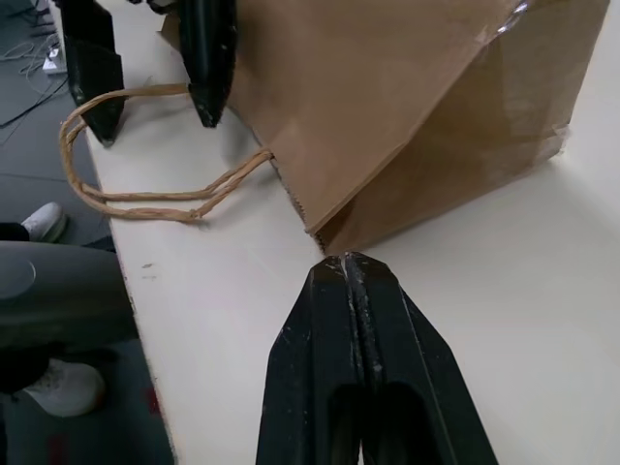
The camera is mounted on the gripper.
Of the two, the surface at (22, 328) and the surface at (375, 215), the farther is the surface at (22, 328).
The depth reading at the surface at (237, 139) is 20.8 cm.
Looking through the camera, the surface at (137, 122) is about 22.0 cm away.
